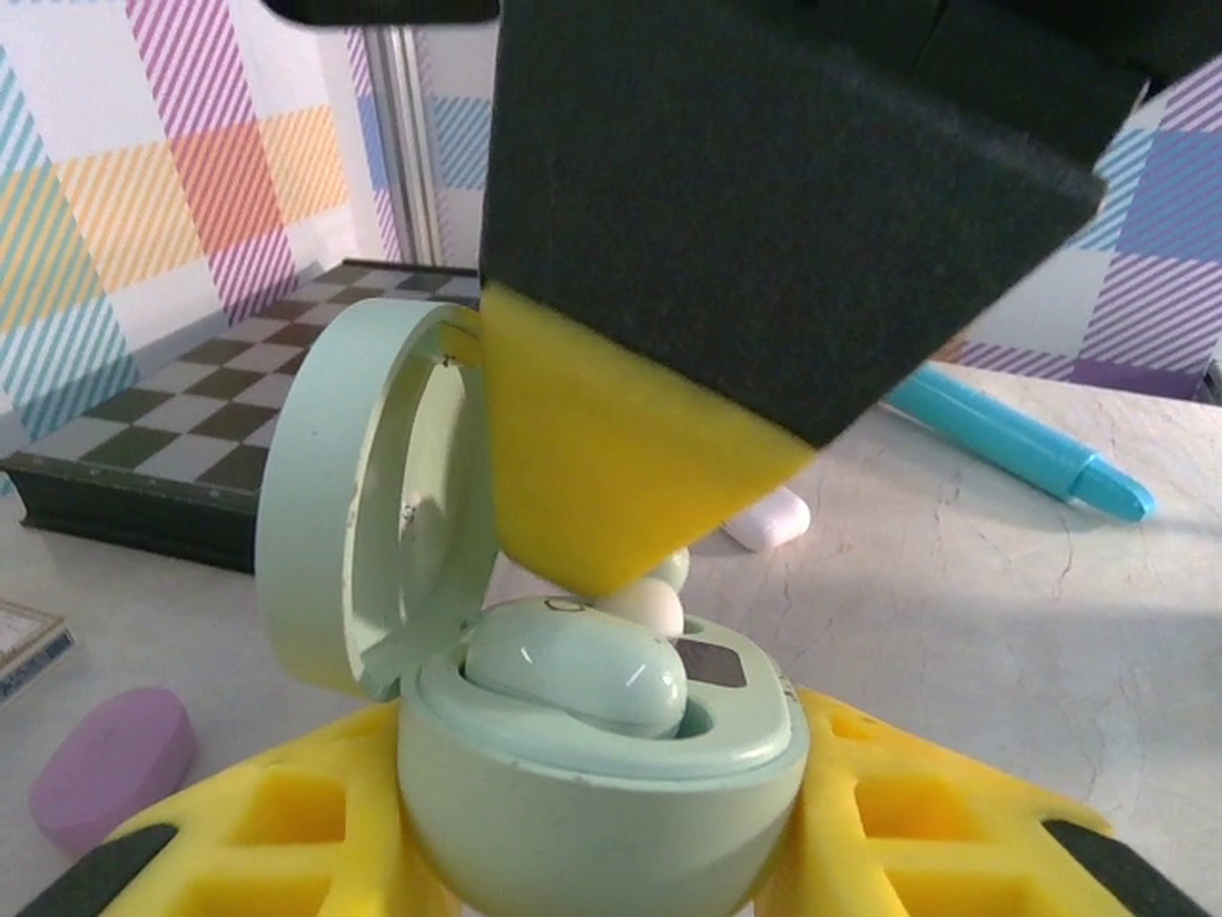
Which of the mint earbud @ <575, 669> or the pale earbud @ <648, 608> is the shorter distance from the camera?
mint earbud
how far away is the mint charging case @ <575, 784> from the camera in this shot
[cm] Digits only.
5.5
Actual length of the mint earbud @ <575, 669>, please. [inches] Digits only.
0.8
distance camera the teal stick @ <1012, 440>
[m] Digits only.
0.444
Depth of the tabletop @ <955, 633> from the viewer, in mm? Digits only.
347
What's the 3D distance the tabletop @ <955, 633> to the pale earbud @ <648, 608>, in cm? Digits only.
31.2
